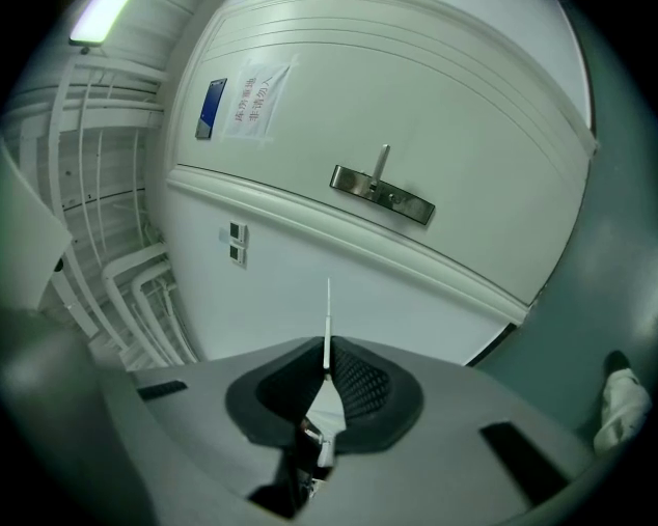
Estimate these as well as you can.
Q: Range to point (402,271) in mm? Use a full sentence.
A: From the viewpoint of this photo, point (402,271) is 497 mm away.
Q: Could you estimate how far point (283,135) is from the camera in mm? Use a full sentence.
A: The range from the camera to point (283,135) is 420 mm.
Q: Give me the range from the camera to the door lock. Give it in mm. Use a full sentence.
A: In this image, the depth of the door lock is roughly 431 mm.
